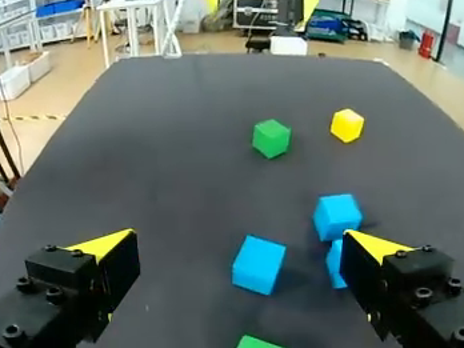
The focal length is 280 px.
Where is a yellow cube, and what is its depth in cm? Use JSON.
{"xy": [346, 126], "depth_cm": 35.5}
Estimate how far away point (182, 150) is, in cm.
32.9
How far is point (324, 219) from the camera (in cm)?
22.6
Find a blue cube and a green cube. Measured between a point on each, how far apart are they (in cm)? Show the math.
Blue cube: at (258, 264), depth: about 17.9 cm
Green cube: at (272, 138), depth: about 31.4 cm
Gap across the image: about 8.8 cm
Depth gap = 31.4 - 17.9 = 13.5 cm
Distance = sqrt(gap across the image^2 + depth gap^2) = sqrt(8.8^2 + 13.5^2) = 16.1 cm
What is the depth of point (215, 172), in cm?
29.9
